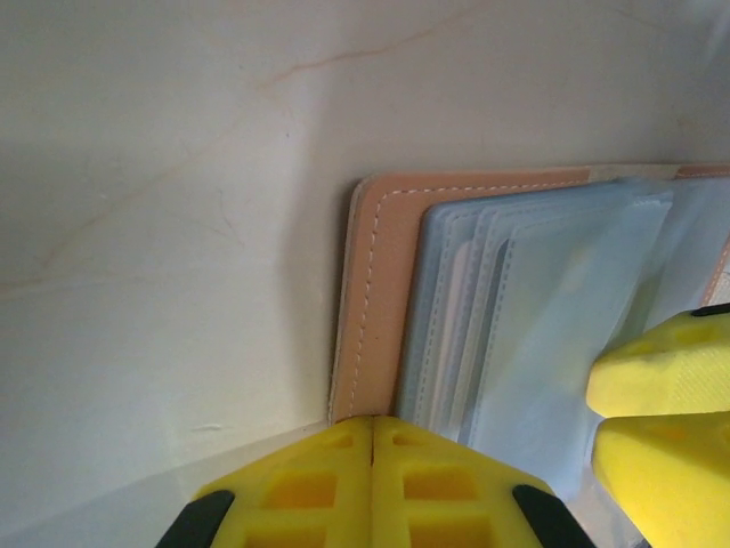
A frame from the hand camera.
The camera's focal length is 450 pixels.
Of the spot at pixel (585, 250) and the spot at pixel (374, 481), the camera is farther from the spot at pixel (585, 250).
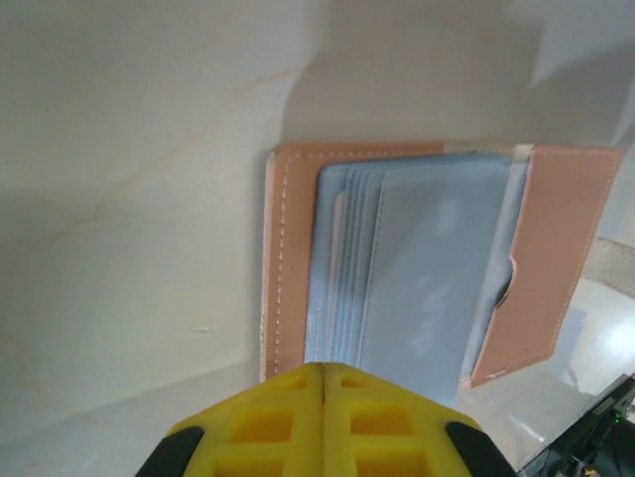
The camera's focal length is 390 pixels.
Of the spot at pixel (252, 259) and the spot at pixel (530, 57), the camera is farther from the spot at pixel (530, 57).
